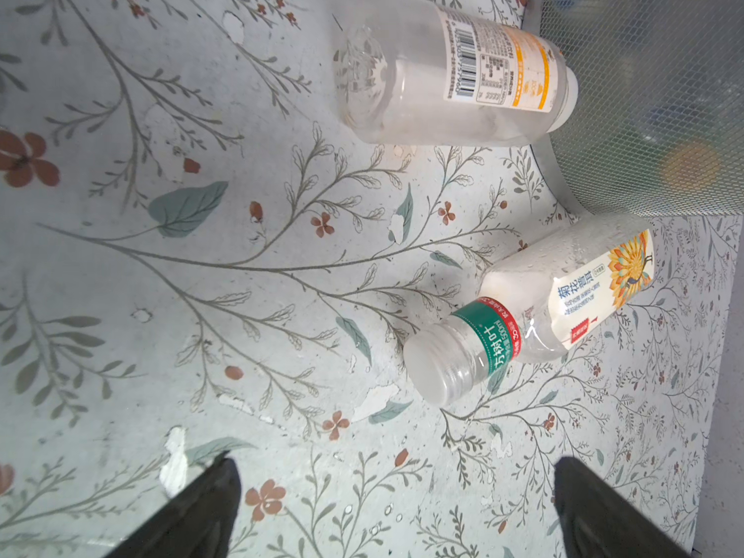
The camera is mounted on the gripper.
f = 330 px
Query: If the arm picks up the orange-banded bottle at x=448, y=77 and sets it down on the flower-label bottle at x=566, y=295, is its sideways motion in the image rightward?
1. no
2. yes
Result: 2
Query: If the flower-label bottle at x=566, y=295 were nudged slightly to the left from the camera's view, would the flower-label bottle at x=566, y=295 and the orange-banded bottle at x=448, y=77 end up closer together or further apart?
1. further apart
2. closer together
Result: 2
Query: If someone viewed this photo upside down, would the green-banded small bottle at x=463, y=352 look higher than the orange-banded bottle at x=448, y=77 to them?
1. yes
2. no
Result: 1
